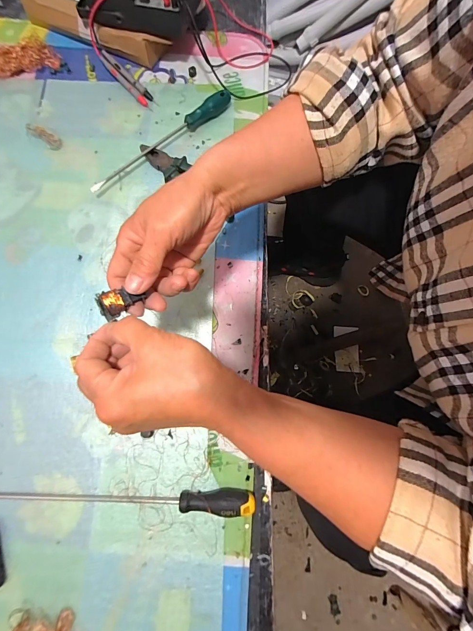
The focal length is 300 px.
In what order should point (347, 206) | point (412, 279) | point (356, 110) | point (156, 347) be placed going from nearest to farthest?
point (156, 347)
point (356, 110)
point (412, 279)
point (347, 206)

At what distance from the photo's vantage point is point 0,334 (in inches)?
17.08

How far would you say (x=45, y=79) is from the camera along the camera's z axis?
0.51 metres

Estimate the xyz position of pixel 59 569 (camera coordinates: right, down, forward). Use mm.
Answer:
(-230, 326, 399)

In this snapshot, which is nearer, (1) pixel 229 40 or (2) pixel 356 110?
(2) pixel 356 110

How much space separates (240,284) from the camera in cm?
46.3

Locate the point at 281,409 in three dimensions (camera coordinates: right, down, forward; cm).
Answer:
(3.1, 6.5, 22.1)

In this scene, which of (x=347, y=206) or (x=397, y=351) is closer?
(x=347, y=206)

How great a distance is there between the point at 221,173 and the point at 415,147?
185 millimetres

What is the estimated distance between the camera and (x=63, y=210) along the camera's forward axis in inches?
18.41

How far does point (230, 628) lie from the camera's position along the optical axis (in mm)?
401

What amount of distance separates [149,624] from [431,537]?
389 millimetres

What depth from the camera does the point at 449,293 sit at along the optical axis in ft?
0.81

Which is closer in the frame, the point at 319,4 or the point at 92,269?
the point at 92,269

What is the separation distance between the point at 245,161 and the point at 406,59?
14.2cm

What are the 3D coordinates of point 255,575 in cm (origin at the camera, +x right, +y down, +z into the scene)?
(2.2, 33.4, 41.9)

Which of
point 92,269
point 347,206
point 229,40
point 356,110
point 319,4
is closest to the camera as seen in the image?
point 356,110

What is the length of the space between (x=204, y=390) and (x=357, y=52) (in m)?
0.32

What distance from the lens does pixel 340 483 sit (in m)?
0.21

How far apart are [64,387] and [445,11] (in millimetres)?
543

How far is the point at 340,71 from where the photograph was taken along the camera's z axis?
0.806 feet

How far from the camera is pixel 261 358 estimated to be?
17.94 inches

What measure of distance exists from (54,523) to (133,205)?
18.32 inches
